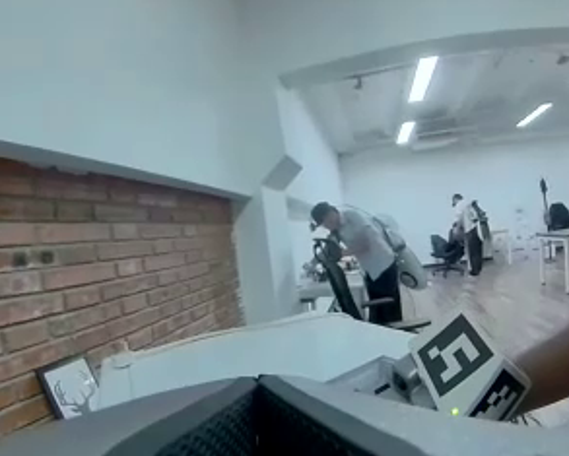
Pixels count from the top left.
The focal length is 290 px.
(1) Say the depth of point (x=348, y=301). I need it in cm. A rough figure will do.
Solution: I'd say 167 cm.
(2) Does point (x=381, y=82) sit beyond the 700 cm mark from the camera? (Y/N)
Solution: N
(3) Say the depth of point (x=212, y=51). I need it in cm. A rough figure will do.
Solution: Depth: 130 cm.
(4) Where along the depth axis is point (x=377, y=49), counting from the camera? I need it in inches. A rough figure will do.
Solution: That's 58 in.
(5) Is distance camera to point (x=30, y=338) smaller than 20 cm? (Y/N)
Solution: N
